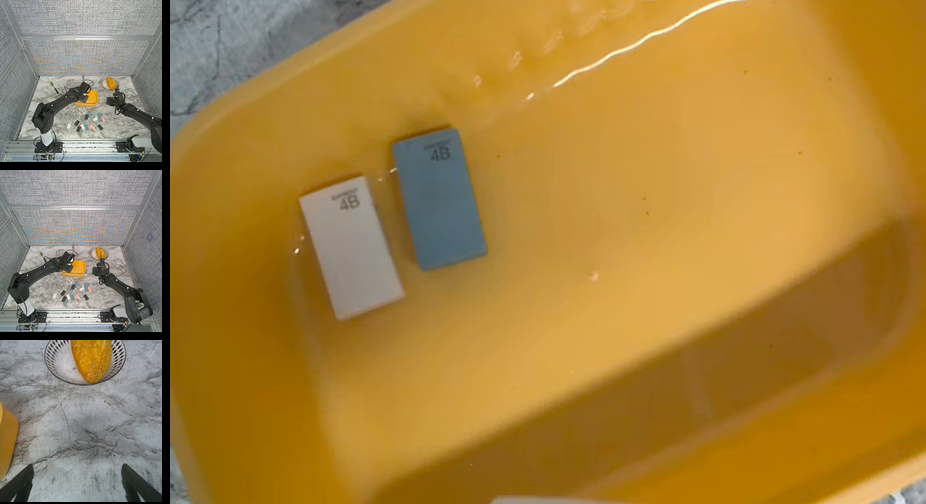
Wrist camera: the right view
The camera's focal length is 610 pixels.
The blue eraser at 439,197 lies at roughly 21 centimeters from the camera.
The actual length of the blue eraser at 439,197 is close to 5 centimeters.
